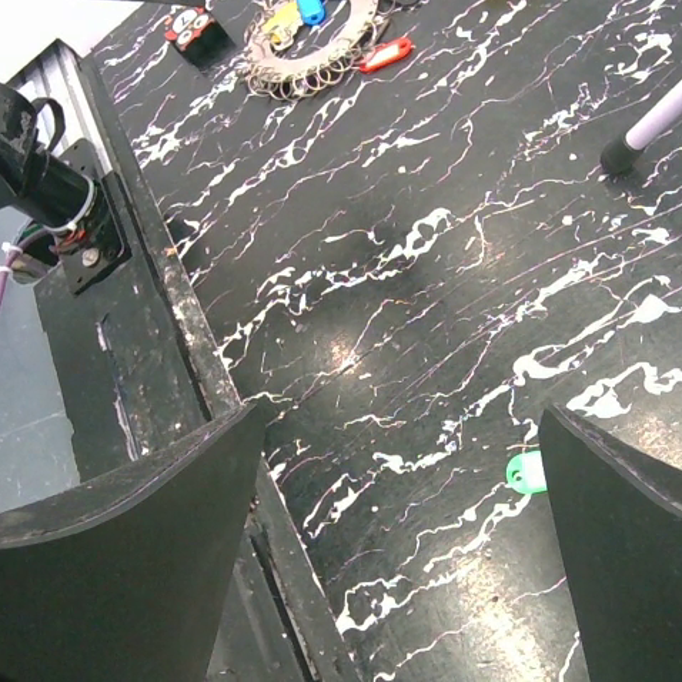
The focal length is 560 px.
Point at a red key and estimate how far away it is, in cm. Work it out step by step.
Location: (391, 53)
Edge pixels: (360, 66), (411, 43)
Span in pixels = √((411 − 360)² + (66 − 43)²) = 56 px
Actual span ≈ 4.7 cm
Depth = focal length × actual span / span in pixels = 560 × 4.7 / 56 = 47.0 cm
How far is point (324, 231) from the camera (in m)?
0.434
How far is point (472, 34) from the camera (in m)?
0.448
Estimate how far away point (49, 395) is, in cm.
48.9
